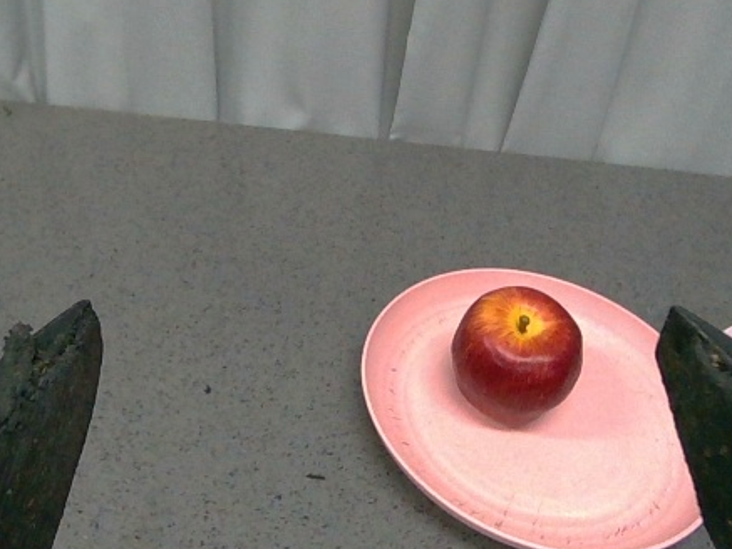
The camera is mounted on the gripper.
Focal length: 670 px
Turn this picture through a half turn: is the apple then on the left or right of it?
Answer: Left
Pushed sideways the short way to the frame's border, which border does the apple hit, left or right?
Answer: Right
